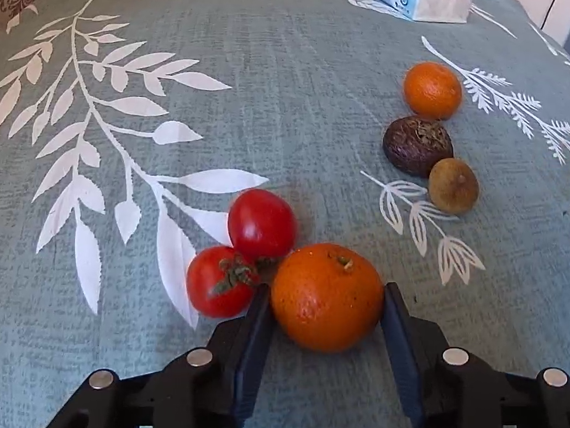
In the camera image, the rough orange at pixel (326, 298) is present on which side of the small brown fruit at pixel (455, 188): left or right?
left
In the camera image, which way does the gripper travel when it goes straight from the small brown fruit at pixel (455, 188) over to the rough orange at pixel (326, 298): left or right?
left
